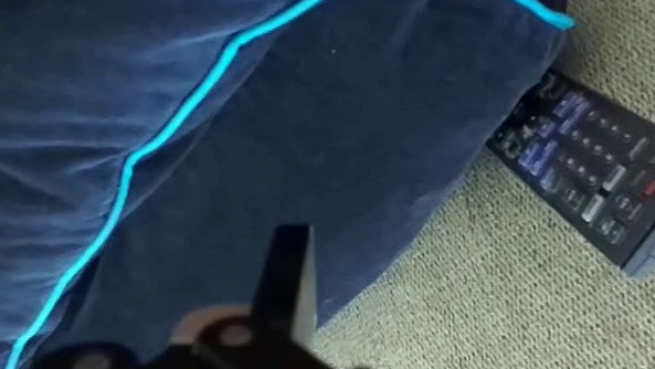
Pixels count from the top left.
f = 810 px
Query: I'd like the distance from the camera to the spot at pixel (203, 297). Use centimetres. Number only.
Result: 37.9
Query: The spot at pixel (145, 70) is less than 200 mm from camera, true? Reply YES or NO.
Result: NO
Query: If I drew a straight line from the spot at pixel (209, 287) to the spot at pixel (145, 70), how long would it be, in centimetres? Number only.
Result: 14.6
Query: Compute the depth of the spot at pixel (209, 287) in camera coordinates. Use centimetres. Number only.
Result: 37.6
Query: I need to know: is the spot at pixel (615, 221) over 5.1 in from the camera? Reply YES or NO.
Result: YES
